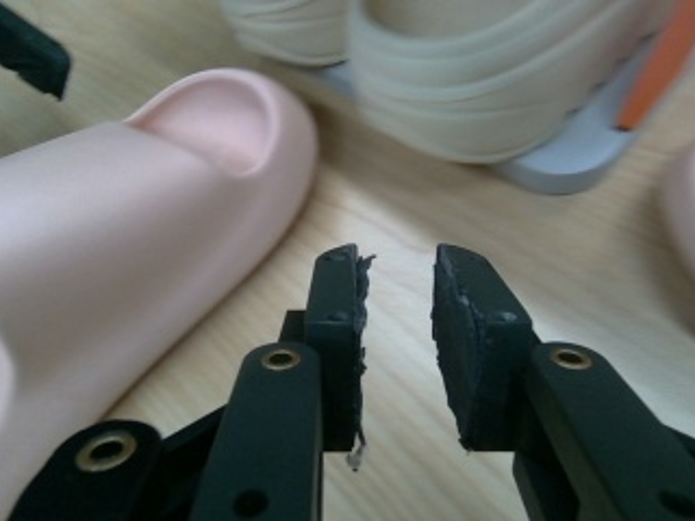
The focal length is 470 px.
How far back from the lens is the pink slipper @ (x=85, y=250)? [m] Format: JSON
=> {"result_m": 0.156}
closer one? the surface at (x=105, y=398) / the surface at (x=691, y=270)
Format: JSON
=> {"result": "surface at (x=691, y=270)"}
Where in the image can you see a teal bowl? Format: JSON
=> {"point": null}
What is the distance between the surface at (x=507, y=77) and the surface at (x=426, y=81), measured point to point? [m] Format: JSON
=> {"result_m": 0.025}
